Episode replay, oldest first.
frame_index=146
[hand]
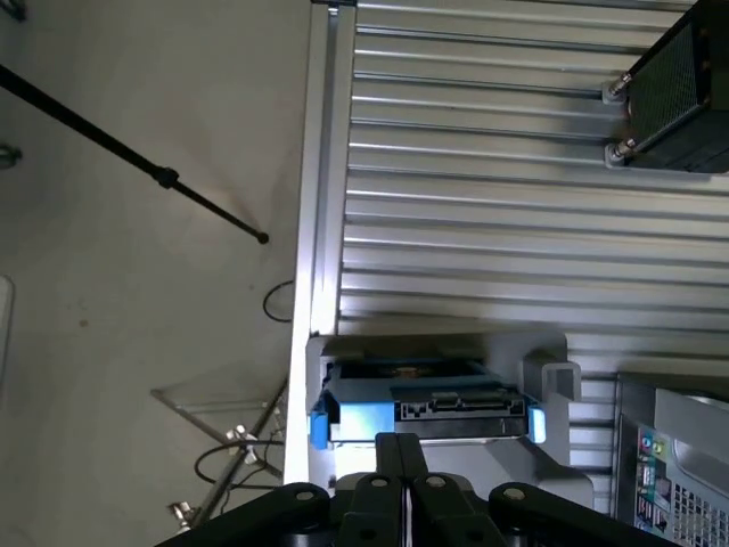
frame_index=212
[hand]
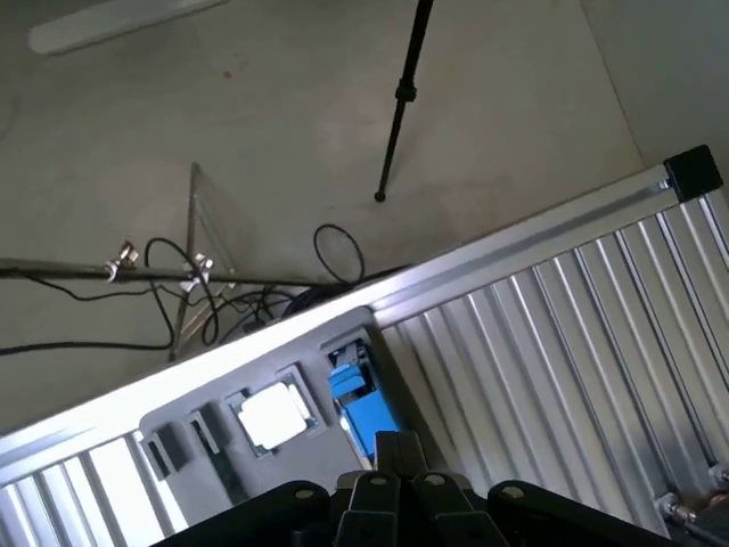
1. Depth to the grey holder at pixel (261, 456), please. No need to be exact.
Approximately 0.35 m.
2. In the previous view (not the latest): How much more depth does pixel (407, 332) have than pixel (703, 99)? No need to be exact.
Pixel (407, 332) sits 0.09 m further back.
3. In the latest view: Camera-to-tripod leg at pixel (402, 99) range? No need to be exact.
0.79 m.
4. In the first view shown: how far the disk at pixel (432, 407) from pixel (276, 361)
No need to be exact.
About 1.02 m, straight-line.
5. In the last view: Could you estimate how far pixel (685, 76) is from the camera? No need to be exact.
Pixel (685, 76) sits about 1.00 m away.
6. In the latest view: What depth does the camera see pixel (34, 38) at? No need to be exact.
I'd estimate 1.20 m.
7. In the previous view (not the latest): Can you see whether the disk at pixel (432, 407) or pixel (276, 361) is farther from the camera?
Pixel (276, 361) is more distant.
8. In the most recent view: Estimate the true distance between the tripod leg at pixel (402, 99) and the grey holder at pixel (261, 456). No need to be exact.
0.65 m or so.
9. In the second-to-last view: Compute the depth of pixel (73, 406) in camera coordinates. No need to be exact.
The depth is 1.20 m.
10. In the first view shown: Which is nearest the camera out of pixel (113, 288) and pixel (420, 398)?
Pixel (420, 398) is closer.
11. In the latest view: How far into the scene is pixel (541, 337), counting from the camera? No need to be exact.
Depth: 0.37 m.
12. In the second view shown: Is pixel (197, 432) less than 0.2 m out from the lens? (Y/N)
N
